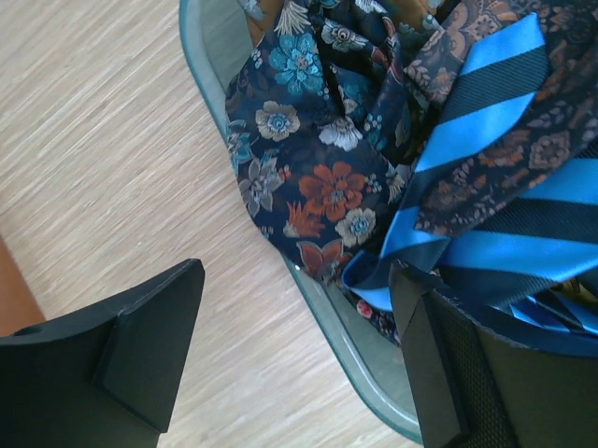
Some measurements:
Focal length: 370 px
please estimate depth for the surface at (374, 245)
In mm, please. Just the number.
204
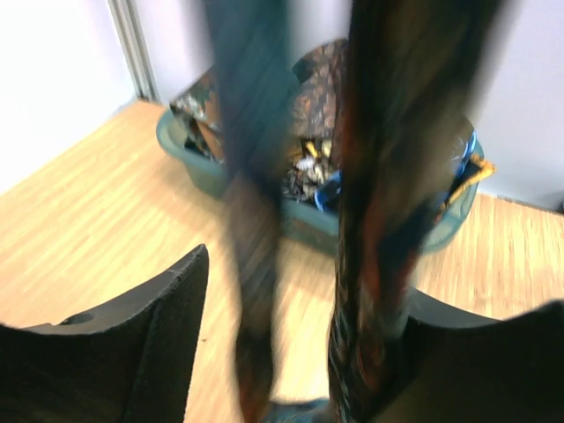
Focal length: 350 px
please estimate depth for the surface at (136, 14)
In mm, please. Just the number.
563
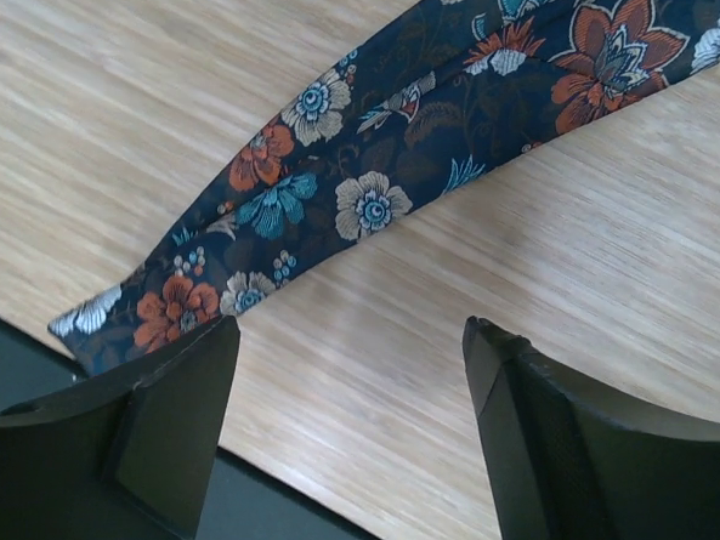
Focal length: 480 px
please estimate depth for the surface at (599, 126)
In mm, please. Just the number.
143
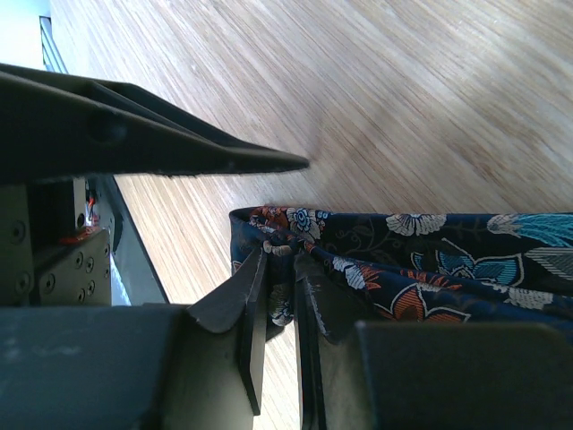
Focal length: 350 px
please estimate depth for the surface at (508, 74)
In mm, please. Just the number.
84
